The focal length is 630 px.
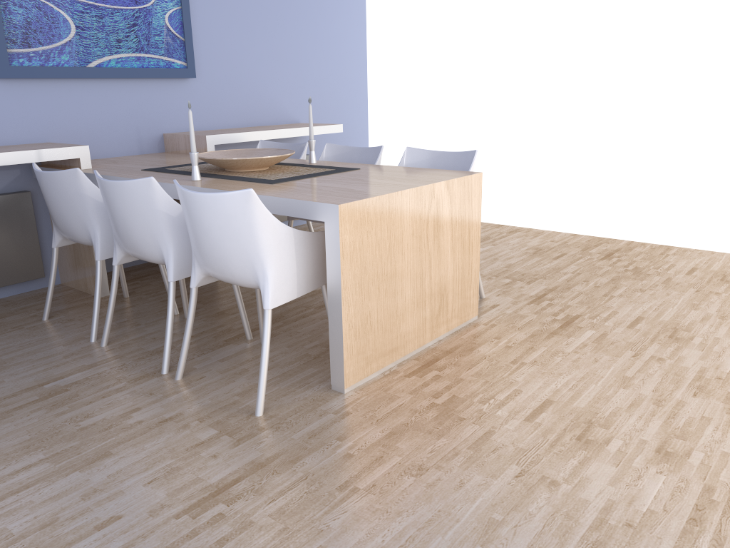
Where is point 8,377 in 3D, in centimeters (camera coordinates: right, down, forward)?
(-145, 42, 258)

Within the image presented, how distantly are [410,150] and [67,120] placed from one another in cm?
203

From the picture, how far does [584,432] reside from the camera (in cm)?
208

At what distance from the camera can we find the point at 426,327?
275 centimetres

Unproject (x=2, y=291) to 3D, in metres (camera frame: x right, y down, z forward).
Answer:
(-2.06, 0.10, 3.59)

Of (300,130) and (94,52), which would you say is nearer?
(94,52)

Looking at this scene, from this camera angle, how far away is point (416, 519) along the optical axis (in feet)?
5.51

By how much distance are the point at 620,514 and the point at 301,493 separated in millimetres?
869

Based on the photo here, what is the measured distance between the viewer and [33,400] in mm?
2379

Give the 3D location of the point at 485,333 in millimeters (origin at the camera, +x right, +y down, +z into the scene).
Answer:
(560, 276, 2928)

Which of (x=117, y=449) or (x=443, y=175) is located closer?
(x=117, y=449)

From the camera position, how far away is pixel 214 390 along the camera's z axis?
2.43 meters

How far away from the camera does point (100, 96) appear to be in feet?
12.6

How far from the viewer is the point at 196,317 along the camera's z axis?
10.5ft

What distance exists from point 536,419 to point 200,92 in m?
3.33

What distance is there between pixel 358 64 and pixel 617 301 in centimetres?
335

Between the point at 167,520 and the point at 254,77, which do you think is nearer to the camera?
the point at 167,520

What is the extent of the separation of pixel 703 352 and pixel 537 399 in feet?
2.90

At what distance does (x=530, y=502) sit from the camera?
1.74 m

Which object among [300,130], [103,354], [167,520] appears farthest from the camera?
[300,130]

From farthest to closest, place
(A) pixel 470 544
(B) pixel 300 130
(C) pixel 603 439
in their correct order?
(B) pixel 300 130, (C) pixel 603 439, (A) pixel 470 544

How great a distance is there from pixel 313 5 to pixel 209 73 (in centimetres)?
120

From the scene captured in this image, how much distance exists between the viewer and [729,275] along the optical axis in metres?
3.72
